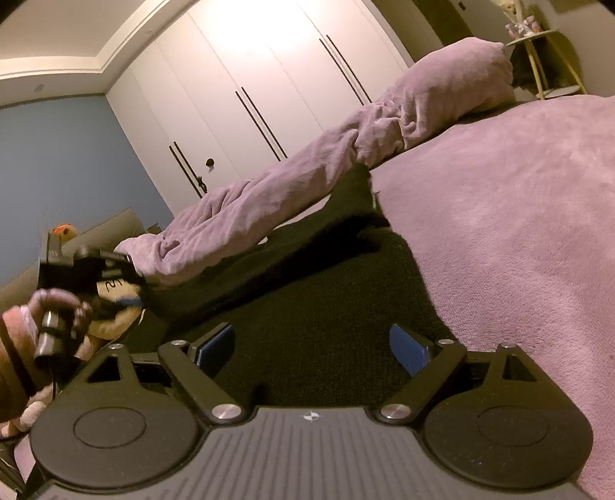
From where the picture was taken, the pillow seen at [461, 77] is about 44.9 cm away.
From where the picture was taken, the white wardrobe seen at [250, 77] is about 194.7 cm away.
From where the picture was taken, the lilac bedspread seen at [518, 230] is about 14.5 cm away.
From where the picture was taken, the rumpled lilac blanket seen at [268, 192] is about 67.6 cm away.
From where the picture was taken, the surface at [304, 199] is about 67.2 cm away.
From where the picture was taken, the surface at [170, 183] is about 244.1 cm away.
